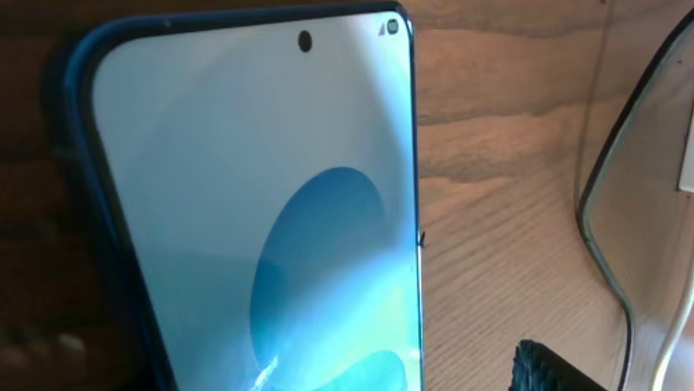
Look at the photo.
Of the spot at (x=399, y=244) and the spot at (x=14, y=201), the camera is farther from the spot at (x=399, y=244).
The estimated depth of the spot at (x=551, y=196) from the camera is 7.2 inches.
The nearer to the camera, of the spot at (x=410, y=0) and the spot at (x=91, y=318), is the spot at (x=91, y=318).
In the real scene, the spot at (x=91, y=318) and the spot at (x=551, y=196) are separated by 6.5 inches, point to point.
